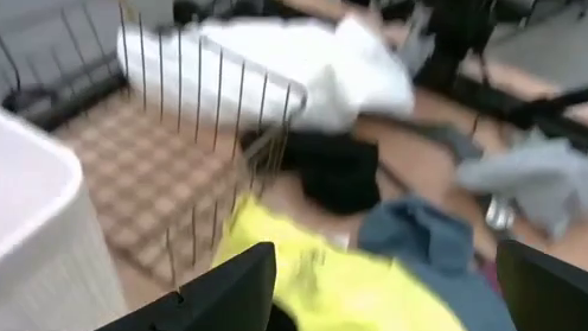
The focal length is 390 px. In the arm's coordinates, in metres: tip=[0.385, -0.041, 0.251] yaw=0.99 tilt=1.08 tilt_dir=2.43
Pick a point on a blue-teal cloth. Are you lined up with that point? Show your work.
Blue-teal cloth: pixel (441, 248)
Spot straight below the gripper: below the picture
Offset right in the picture: about 0.133 m
Offset up in the picture: about 0.149 m
Picture right, in the arm's axes = (cos(yaw), sin(yaw)) = (cos(0.99), sin(0.99)) = (0.549, 0.836)
Picture up, in the arm's axes = (-sin(yaw), cos(yaw)) = (-0.836, 0.549)
Move = offset right * picture right + offset up * picture up = 0.133 * (0.549, 0.836) + 0.149 * (-0.836, 0.549) = (-0.052, 0.193) m
Goal = tip + move = (0.385, -0.041) + (-0.052, 0.193) = (0.333, 0.152) m
Distance to move = sqrt((-0.052)^2 + 0.193^2) = 0.200 m
Lined up (within 0.02 m)? 0.200 >= 0.02, so no
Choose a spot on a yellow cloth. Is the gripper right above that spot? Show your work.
Yellow cloth: pixel (357, 307)
Spot straight below the gripper: below the picture
Offset right in the picture: about 0.041 m
Offset up in the picture: about 0.071 m
Picture right, in the arm's axes = (cos(yaw), sin(yaw)) = (cos(0.99), sin(0.99)) = (0.549, 0.836)
Picture up, in the arm's axes = (-sin(yaw), cos(yaw)) = (-0.836, 0.549)
Move = offset right * picture right + offset up * picture up = 0.041 * (0.549, 0.836) + 0.071 * (-0.836, 0.549) = (-0.037, 0.073) m
Goal = tip + move = (0.385, -0.041) + (-0.037, 0.073) = (0.348, 0.032) m
Distance to move = sqrt((-0.037)^2 + 0.073^2) = 0.082 m
Lined up (within 0.02 m)? 0.082 >= 0.02, so no
